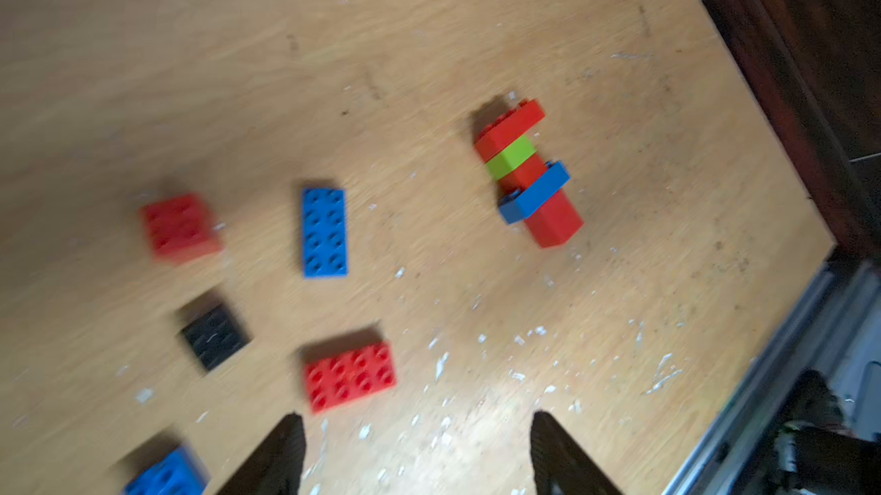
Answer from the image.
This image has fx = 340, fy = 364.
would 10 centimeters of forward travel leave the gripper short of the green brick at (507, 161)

yes

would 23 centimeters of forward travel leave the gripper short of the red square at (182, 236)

no

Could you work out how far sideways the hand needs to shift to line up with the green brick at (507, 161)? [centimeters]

right: 9

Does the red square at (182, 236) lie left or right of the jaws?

left

